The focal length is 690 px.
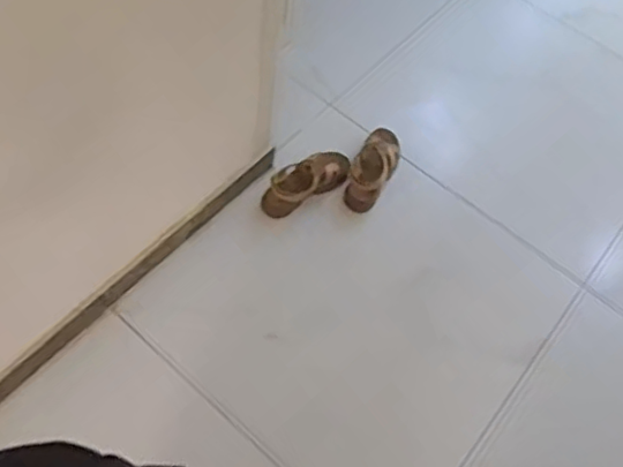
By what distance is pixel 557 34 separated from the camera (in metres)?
2.191

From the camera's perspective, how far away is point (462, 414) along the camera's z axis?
1.516 m

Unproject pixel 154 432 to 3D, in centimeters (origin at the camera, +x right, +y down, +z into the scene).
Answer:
(-33.4, 42.2, 148.5)

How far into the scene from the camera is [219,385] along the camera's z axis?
5.075 feet

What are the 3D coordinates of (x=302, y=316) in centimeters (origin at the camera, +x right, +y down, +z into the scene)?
(-2.1, 19.6, 165.0)

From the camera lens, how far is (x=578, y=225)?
1832mm

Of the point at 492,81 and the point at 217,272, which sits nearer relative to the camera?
the point at 217,272

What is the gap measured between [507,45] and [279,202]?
0.953m

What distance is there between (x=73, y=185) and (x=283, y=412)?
0.701 m

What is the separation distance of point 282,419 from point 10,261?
2.270ft

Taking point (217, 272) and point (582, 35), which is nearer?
point (217, 272)

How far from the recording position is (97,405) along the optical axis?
1.466 metres

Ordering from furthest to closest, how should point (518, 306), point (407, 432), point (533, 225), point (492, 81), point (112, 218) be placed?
point (492, 81) → point (533, 225) → point (518, 306) → point (407, 432) → point (112, 218)

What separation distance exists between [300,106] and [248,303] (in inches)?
21.84

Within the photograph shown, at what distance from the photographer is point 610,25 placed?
7.359ft

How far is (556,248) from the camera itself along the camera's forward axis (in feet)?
5.904

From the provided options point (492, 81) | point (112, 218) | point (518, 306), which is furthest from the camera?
point (492, 81)

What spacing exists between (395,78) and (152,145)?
3.332 feet

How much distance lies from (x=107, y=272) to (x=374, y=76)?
1022mm

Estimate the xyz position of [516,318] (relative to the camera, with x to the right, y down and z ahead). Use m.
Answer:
(0.489, 0.202, 1.665)

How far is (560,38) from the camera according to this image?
2.183 m

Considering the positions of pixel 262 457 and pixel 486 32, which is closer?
pixel 262 457

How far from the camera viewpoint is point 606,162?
1.938m
